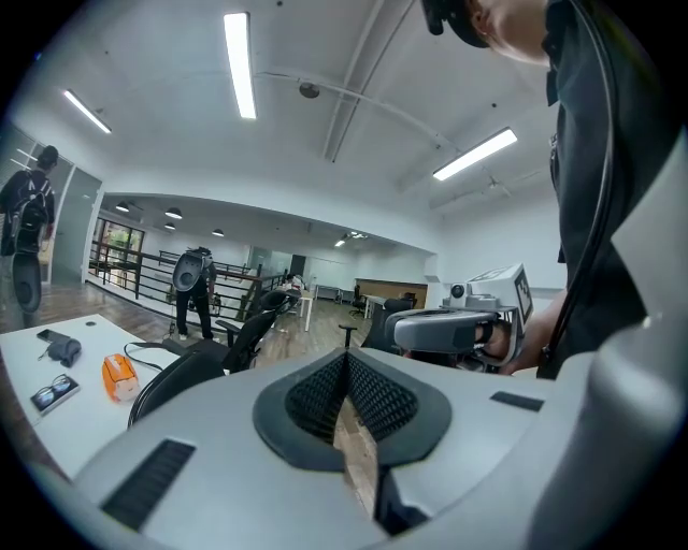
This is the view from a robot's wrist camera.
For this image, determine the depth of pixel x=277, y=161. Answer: 250 cm
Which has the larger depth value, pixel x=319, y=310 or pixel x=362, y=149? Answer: Pixel x=319, y=310
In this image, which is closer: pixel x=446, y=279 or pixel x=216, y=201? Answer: Pixel x=216, y=201
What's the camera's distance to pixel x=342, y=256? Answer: 585 cm
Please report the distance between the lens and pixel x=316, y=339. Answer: 288 cm
